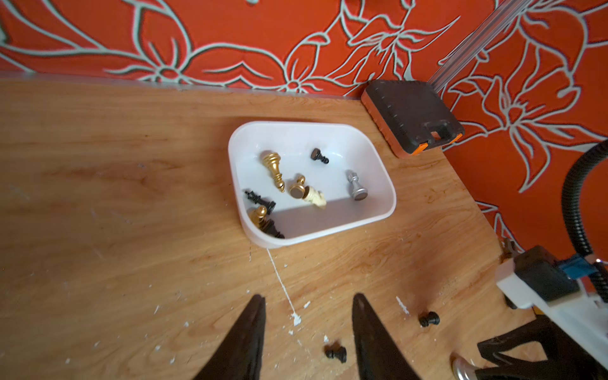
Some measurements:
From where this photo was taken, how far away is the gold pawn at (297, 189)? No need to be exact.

~32 cm

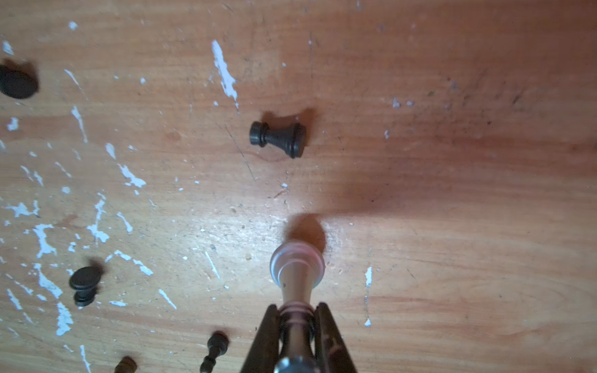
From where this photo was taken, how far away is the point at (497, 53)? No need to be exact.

~10 cm

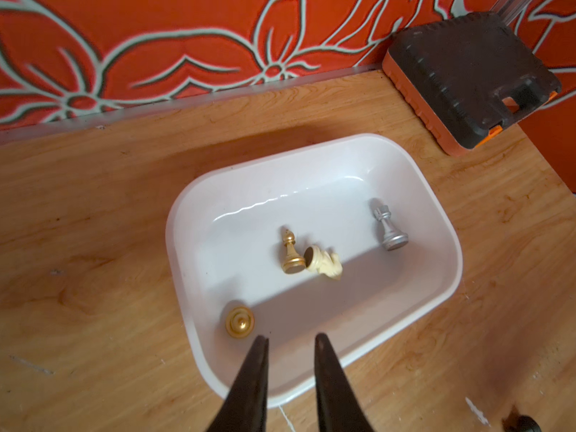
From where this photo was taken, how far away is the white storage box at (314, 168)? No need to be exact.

~26 cm

